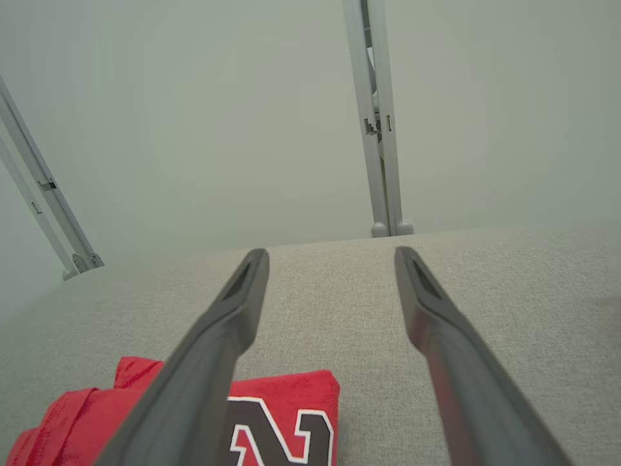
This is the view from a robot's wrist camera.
Tell me the distance from the viewpoint to the garment at (314, 391). Use millimetres. Answer in a sentence. The garment at (314, 391) has a depth from the camera of 211 mm.
Need depth of the surface at (597, 399) from the camera. Use millimetres. Answer in a sentence. The camera depth at the surface at (597, 399) is 204 mm.
Depth to the surface at (133, 102), please. Use millimetres. Answer in a sentence. The camera is separated from the surface at (133, 102) by 848 mm.
Tell me the distance from the camera to the surface at (528, 367). Use millimetres. Answer in a sentence. The surface at (528, 367) lies at roughly 234 mm from the camera.
Of the two, the surface at (307, 33) and the surface at (372, 358), which one is farther back? Answer in a sentence. Between the surface at (372, 358) and the surface at (307, 33), the one that lies farther from the camera is the surface at (307, 33).
The surface at (307, 33) and the garment at (314, 391): distance? Use millimetres. Answer in a sentence. From the surface at (307, 33) to the garment at (314, 391) it is 718 mm.
